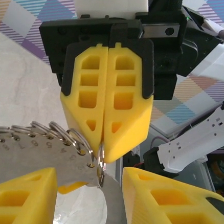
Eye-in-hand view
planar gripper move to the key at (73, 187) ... left: 9 mm, down: 22 mm
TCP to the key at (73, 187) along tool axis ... 14 mm
